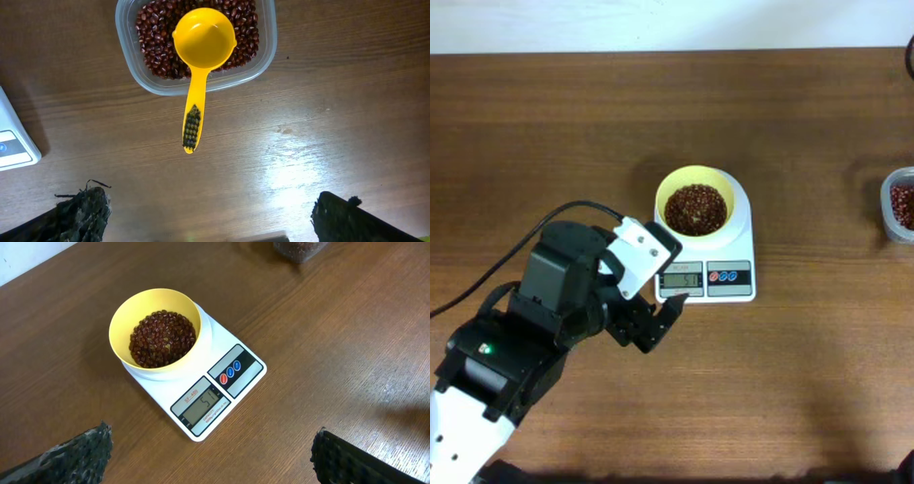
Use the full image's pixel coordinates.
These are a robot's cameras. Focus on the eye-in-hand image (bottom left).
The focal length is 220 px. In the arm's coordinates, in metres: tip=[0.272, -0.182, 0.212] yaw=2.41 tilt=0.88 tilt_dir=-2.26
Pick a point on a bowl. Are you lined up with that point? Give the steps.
Bowl: at (157, 299)
Going straight down, the gripper lands at: (221, 455)
Gap right in the picture ~ -0.090 m
Gap up in the picture ~ 0.207 m
Picture right, in the arm's axes = (cos(yaw), sin(yaw)) = (cos(2.41), sin(2.41)) = (-0.744, 0.668)
Picture up, in the arm's axes = (-sin(yaw), cos(yaw)) = (-0.668, -0.744)
Move = gap right * picture right + gap up * picture up = -0.090 * (-0.744, 0.668) + 0.207 * (-0.668, -0.744) = (-0.071, -0.214) m
New position = tip + move = (0.272, -0.182) + (-0.071, -0.214) = (0.201, -0.396) m
Length of the move = sqrt((-0.071)**2 + (-0.214)**2) = 0.225 m
Lined up (within 0.02 m)? 0.225 >= 0.02, so no
